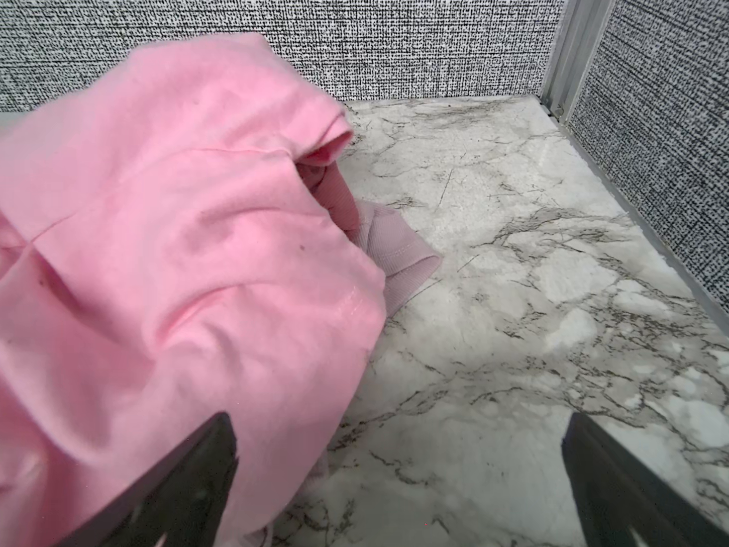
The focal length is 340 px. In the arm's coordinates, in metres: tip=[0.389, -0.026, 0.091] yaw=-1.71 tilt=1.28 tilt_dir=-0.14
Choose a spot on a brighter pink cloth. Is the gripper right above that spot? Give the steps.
Brighter pink cloth: pixel (152, 286)
Going straight down, the gripper lands at: (396, 501)
Offset right in the image ≈ -0.090 m
Offset up in the image ≈ 0.045 m
Image right, in the arm's axes = (cos(yaw), sin(yaw)) = (cos(-1.71), sin(-1.71)) = (-0.139, -0.990)
Image up, in the arm's axes = (-sin(yaw), cos(yaw)) = (0.990, -0.139)
Move = offset right × image right + offset up × image up = -0.090 × (-0.139, -0.990) + 0.045 × (0.990, -0.139) = (0.057, 0.083) m
New position = tip + move = (0.389, -0.026) + (0.057, 0.083) = (0.446, 0.057) m
Distance to move = √(0.057² + 0.083²) = 0.101 m
Lined up (within 0.02 m)? 0.101 ≥ 0.02, so no
